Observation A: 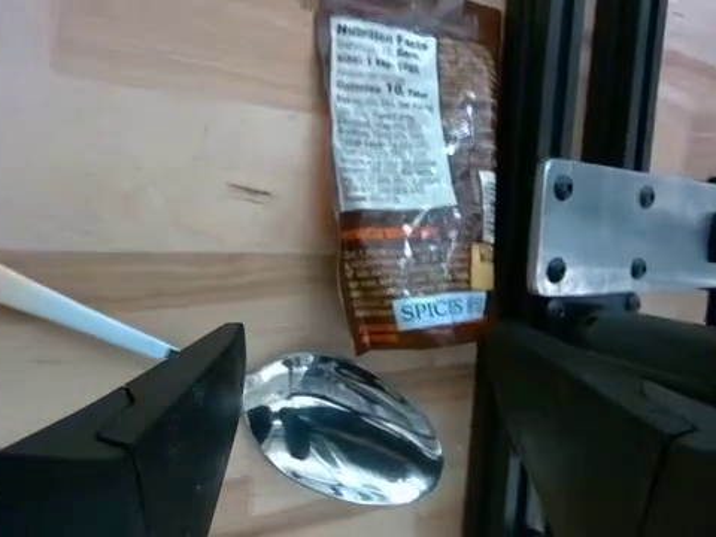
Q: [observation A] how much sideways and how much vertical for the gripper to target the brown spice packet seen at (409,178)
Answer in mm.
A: 15 mm to the right, then 26 mm up.
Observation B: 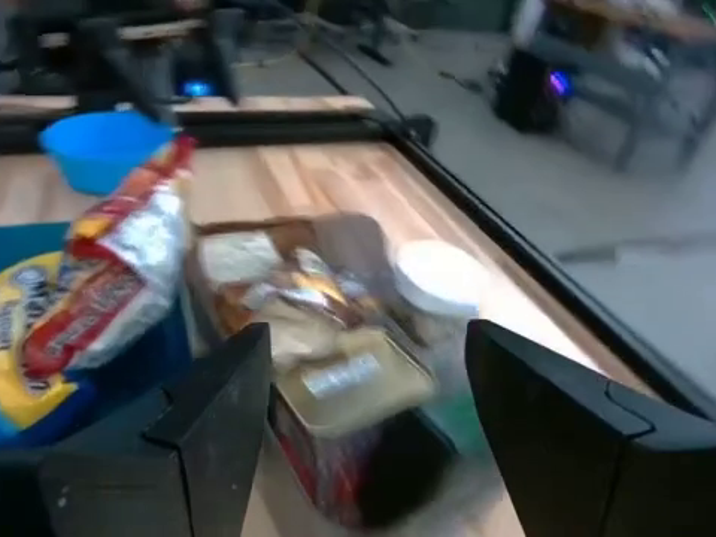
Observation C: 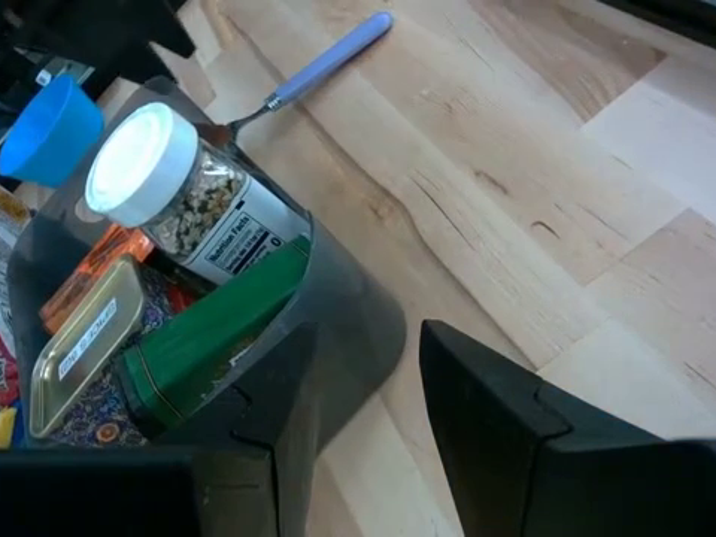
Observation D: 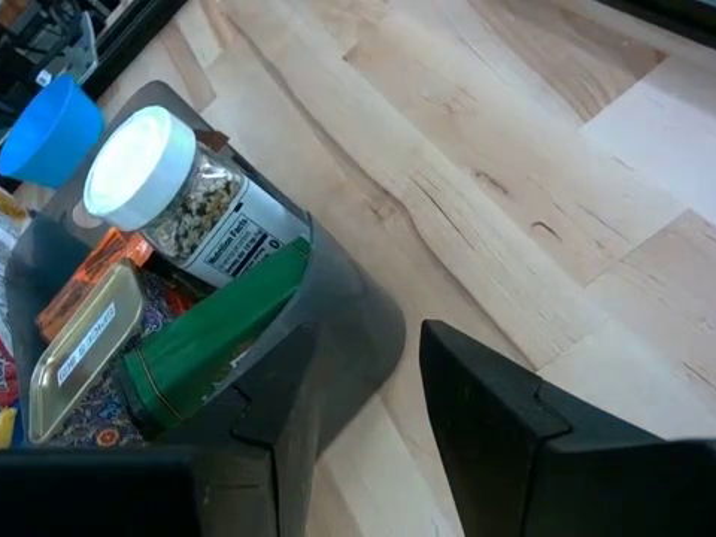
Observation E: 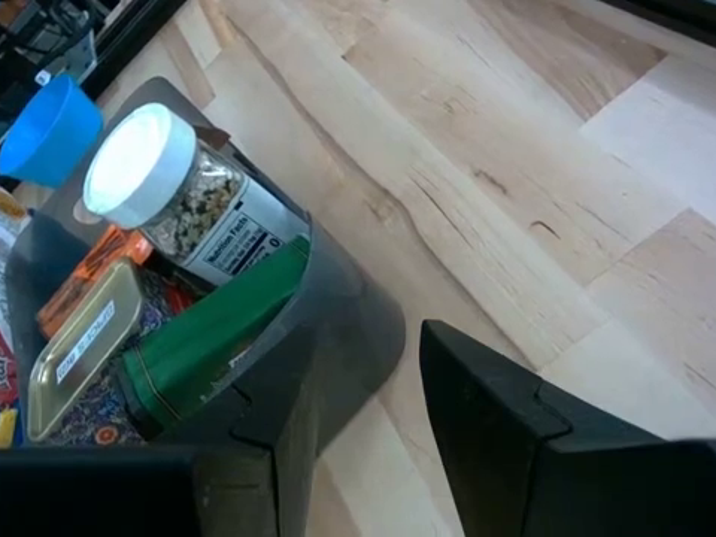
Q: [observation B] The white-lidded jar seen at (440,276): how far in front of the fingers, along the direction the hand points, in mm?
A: Approximately 128 mm.
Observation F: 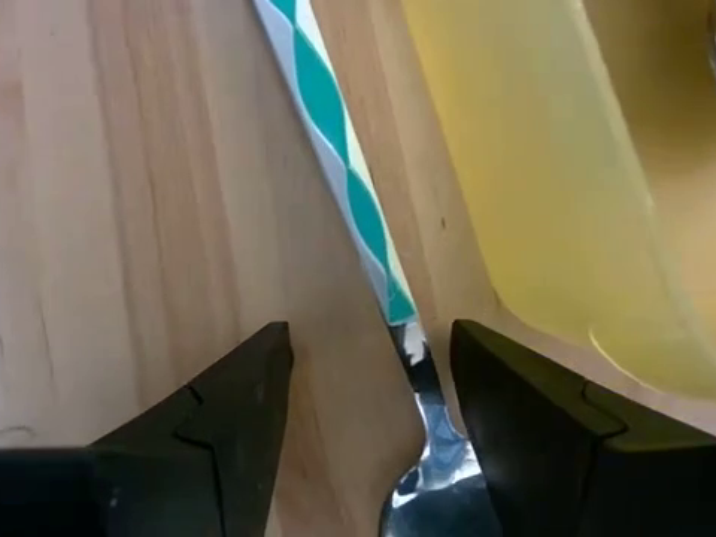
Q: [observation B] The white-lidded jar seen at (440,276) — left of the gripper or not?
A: No.
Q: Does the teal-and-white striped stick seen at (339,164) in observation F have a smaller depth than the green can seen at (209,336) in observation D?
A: Yes.
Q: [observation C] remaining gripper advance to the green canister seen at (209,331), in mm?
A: Approximately 43 mm.
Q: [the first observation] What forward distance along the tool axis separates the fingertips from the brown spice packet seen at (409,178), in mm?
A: Approximately 71 mm.
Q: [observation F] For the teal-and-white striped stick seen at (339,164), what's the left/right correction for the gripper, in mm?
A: 9 mm to the left.
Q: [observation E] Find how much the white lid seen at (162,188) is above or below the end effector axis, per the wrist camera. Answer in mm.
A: 24 mm up.
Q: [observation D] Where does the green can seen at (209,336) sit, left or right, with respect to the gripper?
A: Left.
